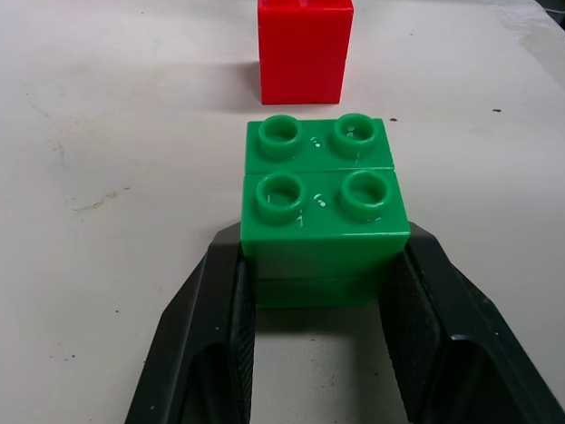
The distance from the camera to pixel column 336, row 108 is 6.1 in.
From the viewpoint of this photo, pixel column 189, row 139 is 5.7 in away.
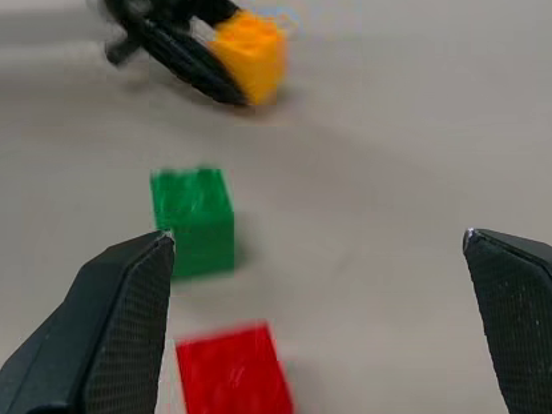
The distance from the camera to pixel column 258, row 400 is 6.3 in.
From the viewpoint of this photo, pixel column 121, row 0 is 11.6 in away.
